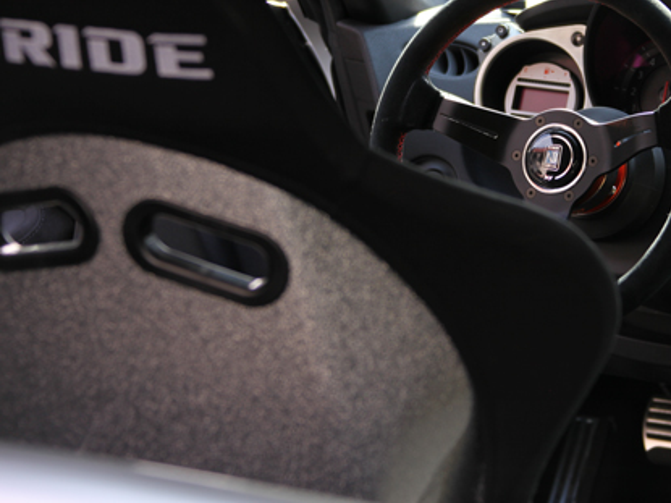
The distance from the camera to the black steering wheel is 4.4 feet.
The range from the camera to the steering wheel spoke near (476, 126) is 4.5 feet.
